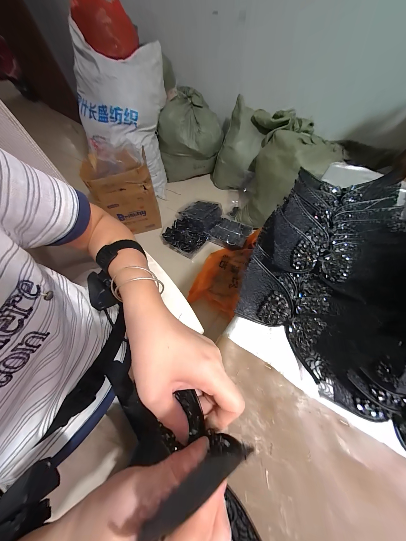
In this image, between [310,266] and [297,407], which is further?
[310,266]

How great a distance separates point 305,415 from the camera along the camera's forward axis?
24.3 cm

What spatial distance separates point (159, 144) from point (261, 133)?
0.700 meters

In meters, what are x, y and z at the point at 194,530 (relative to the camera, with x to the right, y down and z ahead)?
(-0.005, 0.164, 0.114)

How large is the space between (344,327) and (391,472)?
0.167 m

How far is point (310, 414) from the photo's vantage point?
243mm

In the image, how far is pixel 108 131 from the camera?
1.134 m

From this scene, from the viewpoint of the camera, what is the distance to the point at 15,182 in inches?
6.95

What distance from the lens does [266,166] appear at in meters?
1.003

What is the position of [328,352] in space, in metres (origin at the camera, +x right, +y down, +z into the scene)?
(0.177, 0.116, 0.255)

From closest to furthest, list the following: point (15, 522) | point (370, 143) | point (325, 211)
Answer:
point (15, 522) < point (325, 211) < point (370, 143)

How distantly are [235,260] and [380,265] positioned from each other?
0.784 meters

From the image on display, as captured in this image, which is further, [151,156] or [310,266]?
[151,156]

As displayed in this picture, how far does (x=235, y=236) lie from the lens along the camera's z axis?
46.53 inches

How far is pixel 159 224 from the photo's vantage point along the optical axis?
1.303 m

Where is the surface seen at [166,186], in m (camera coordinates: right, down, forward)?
(-0.300, -0.693, 1.497)

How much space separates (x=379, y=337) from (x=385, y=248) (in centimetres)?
16.0

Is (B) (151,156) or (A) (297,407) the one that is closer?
(A) (297,407)

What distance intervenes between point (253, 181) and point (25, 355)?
1.214 metres

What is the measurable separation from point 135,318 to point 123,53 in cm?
143.8

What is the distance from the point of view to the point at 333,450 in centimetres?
22.6

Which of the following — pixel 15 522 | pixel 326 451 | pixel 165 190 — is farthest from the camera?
pixel 165 190

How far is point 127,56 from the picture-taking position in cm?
94.1
